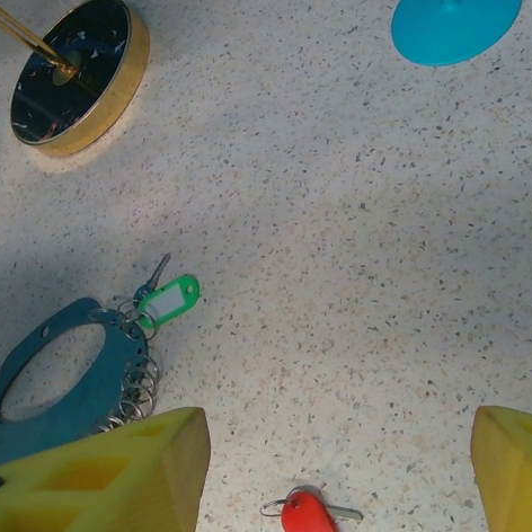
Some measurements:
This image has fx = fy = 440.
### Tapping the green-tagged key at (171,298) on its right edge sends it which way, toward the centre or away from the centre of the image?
away from the centre

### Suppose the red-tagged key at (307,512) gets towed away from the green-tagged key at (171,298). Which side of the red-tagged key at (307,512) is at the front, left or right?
right

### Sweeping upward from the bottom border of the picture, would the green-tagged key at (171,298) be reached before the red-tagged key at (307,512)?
no

